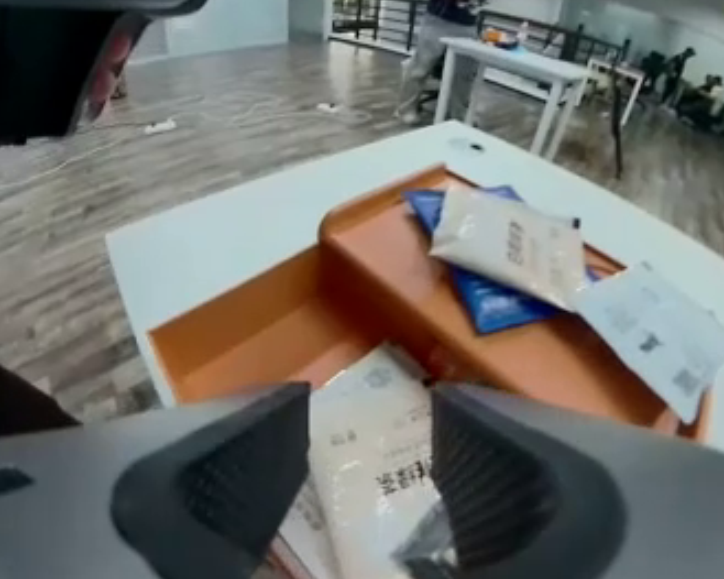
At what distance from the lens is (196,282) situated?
0.26 meters

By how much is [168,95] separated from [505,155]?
3404 millimetres

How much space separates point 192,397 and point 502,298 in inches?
7.46

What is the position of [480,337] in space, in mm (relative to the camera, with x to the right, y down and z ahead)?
(59, 25, 163)

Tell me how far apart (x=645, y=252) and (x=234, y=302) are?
456mm

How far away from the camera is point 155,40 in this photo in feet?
11.46

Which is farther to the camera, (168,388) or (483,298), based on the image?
(168,388)

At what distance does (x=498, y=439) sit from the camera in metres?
0.07

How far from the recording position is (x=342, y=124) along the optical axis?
2354mm

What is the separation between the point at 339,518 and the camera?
16.2 centimetres

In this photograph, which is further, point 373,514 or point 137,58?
point 137,58

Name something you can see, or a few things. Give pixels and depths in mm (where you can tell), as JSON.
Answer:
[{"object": "clear packet", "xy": [511, 238]}, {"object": "top pale packet", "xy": [375, 470], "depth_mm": 180}]

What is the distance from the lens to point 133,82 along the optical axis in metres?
2.91

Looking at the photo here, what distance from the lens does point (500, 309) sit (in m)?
0.17

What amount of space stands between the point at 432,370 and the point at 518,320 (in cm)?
6.4

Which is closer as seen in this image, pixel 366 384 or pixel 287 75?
pixel 366 384

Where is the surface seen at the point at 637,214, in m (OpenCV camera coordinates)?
(0.403, -0.093, 0.393)

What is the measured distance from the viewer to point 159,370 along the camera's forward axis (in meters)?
0.21
